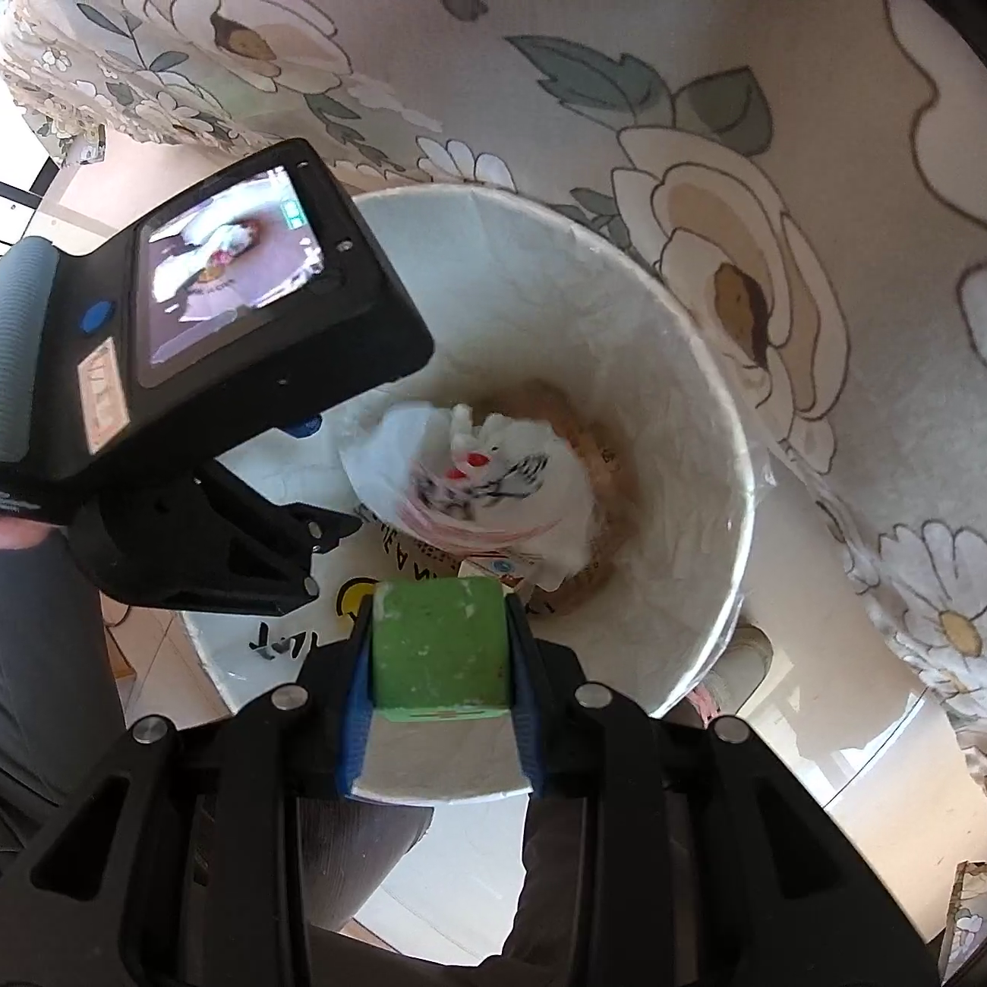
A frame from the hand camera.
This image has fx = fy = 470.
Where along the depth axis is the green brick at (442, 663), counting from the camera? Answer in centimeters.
Maybe 9.4 cm.
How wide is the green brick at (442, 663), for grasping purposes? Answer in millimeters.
Approximately 29 mm.
